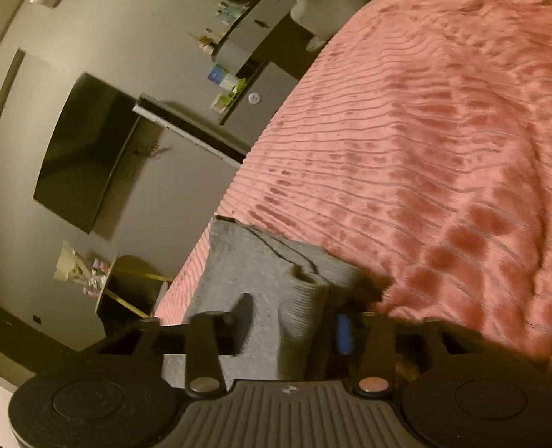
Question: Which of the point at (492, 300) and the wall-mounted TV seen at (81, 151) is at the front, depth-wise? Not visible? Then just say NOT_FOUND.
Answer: point at (492, 300)

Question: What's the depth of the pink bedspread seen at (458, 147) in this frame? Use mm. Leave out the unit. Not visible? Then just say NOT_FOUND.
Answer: 132

